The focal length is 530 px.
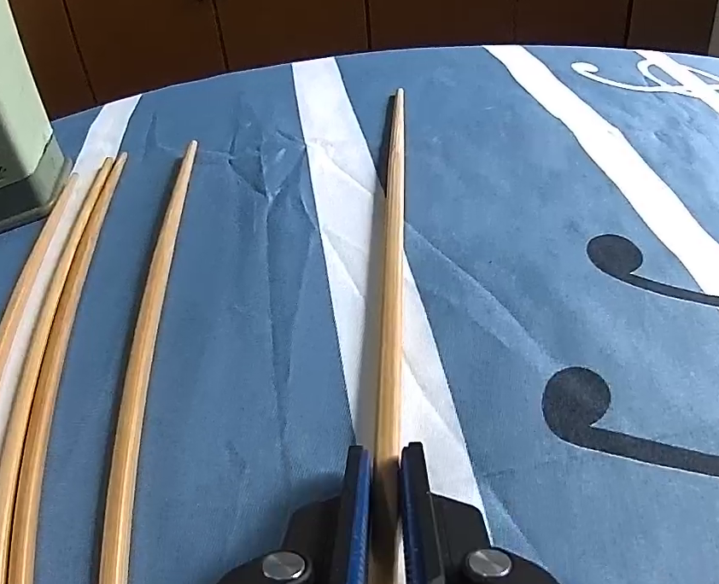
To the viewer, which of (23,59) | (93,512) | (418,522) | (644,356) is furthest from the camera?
(23,59)

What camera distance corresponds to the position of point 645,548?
10.4 centimetres

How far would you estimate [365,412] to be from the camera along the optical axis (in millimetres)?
140

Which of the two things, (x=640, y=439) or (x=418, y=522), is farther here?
(x=640, y=439)

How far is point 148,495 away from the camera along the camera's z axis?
4.96 inches

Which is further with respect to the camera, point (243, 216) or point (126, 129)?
point (126, 129)

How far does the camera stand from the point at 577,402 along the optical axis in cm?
13.6

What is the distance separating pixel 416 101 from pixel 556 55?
0.13 m

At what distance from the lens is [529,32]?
1.31 meters

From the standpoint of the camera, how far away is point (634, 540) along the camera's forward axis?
0.348 feet

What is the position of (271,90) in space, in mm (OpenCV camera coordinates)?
(-52, -119, 293)

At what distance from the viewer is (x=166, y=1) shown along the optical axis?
3.598 feet

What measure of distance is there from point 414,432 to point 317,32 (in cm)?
131.9

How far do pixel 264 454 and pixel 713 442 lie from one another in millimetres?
127

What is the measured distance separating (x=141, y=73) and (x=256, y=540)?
4.537 ft

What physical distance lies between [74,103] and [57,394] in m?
1.38

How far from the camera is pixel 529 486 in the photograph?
12.0 cm

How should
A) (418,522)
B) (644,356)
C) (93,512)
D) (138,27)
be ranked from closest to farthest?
(418,522), (93,512), (644,356), (138,27)

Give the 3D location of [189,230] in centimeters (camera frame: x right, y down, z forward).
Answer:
(-6.8, -2.5, 20.4)

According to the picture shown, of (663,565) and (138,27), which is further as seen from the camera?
(138,27)

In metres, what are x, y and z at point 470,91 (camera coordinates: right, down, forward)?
(0.061, -0.113, 0.277)

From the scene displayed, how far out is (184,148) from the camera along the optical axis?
0.25 metres

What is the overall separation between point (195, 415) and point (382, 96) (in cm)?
20.3
